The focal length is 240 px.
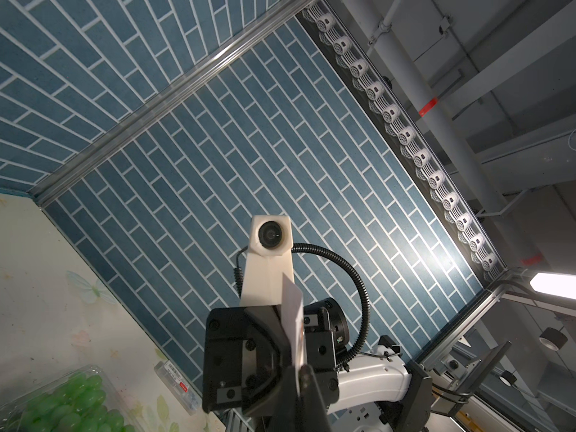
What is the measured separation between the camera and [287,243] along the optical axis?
0.191 meters

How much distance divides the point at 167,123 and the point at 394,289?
2.445ft

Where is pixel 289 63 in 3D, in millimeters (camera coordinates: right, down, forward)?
(7, -387, 684)

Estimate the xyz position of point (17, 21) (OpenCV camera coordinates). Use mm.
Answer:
(-371, -251, 369)

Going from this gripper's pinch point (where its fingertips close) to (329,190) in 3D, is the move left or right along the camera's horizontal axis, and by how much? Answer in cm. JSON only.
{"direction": "right", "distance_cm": 11.2}

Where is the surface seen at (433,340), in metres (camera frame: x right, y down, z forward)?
(0.431, 0.345, 0.679)

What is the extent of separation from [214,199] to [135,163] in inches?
8.31

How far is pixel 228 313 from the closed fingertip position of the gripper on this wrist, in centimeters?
10.1

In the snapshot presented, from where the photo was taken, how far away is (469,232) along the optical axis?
0.706 metres

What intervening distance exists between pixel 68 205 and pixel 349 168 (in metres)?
0.721

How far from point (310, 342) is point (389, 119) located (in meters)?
0.686

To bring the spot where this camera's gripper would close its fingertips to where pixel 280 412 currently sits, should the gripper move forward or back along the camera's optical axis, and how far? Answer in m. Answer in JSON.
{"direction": "back", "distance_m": 0.036}

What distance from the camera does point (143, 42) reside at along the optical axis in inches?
20.15

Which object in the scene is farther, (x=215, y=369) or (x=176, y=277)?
(x=176, y=277)

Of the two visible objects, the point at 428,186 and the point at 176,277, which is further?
the point at 428,186

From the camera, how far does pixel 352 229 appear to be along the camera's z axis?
67.1 cm

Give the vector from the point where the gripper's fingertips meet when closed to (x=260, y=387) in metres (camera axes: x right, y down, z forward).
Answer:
(-0.022, 0.051, 0.065)

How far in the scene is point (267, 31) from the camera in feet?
2.210

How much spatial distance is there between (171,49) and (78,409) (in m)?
0.620

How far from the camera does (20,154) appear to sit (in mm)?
517

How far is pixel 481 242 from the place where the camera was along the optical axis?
0.710m

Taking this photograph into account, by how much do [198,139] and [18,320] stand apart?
1.531 ft

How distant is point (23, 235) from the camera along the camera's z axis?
0.494 m

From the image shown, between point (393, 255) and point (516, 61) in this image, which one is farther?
point (516, 61)

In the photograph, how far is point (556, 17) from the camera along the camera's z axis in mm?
1328

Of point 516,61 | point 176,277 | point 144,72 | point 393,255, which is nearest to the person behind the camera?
point 144,72

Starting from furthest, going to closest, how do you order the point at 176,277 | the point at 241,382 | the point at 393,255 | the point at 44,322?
the point at 393,255, the point at 176,277, the point at 44,322, the point at 241,382
